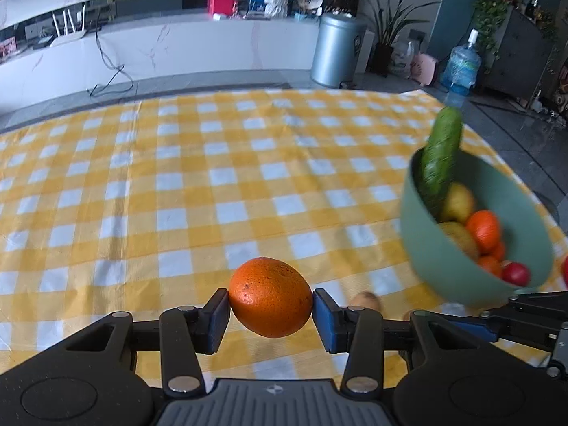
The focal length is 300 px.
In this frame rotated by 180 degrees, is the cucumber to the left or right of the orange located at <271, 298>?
Left
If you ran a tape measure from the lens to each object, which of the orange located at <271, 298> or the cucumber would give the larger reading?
The cucumber
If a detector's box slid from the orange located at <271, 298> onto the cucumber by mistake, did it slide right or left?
Right
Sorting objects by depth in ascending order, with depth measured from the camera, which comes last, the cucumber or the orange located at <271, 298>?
The cucumber
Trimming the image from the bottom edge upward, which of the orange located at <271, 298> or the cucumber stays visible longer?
The cucumber
